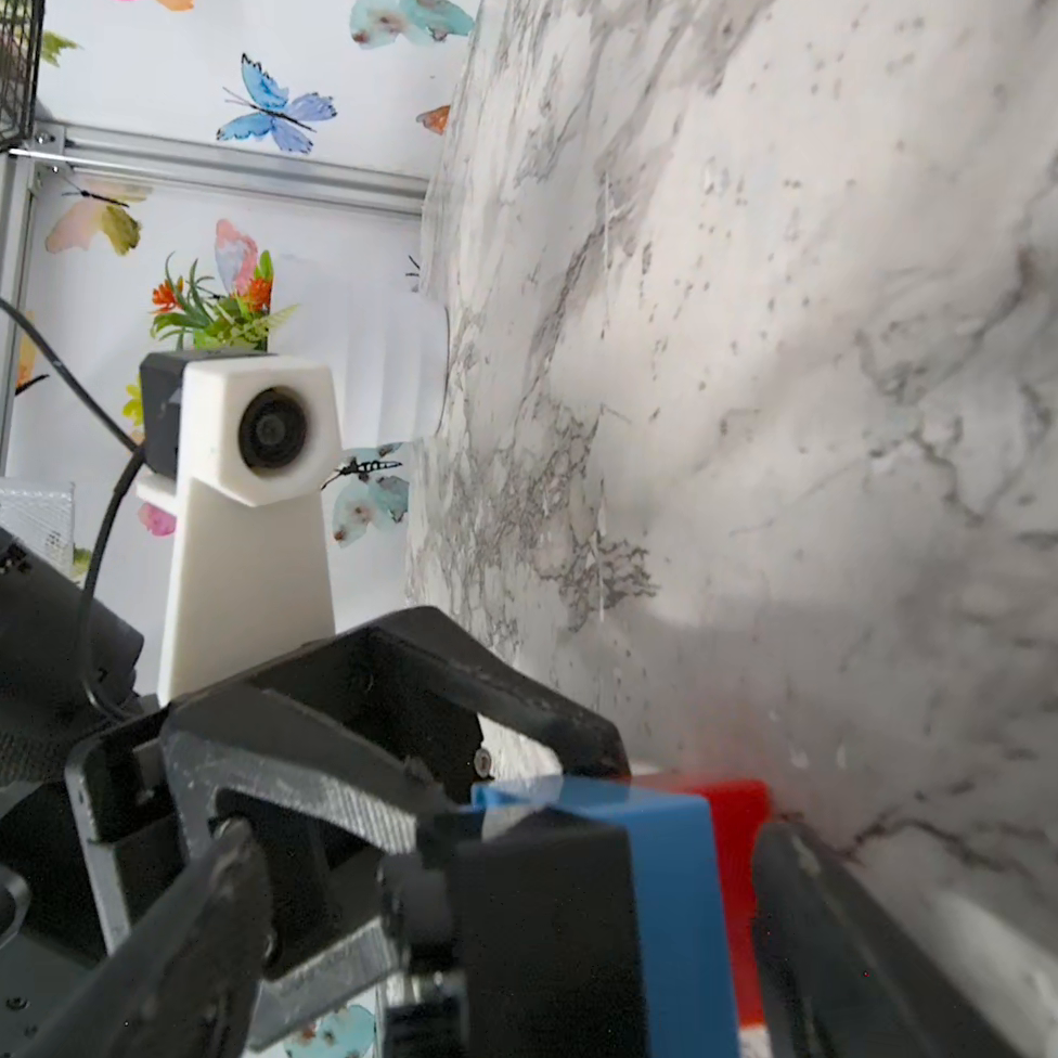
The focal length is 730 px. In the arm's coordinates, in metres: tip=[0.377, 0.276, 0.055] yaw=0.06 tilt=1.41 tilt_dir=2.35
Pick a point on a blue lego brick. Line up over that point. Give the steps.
Blue lego brick: pixel (692, 1011)
Where the gripper would land: (824, 871)
Offset right in the picture ~ 0.009 m (measured in the arm's xy plane; from this camera angle, the point appears left of the landing spot)
Offset up in the picture ~ -0.013 m
Picture right, in the arm's axes = (cos(yaw), sin(yaw)) = (cos(0.06), sin(0.06)) = (0.998, 0.060)
Picture up, in the arm's axes = (-sin(yaw), cos(yaw)) = (-0.060, 0.998)
Move = offset right * picture right + offset up * picture up = 0.009 * (0.998, 0.060) + (-0.013) * (-0.060, 0.998) = (0.010, -0.012) m
Goal = tip + move = (0.377, 0.276) + (0.010, -0.012) = (0.387, 0.264) m
Length of the move = sqrt(0.010**2 + (-0.012)**2) = 0.016 m
Already lined up (within 0.02 m)? 0.016 < 0.02, so yes
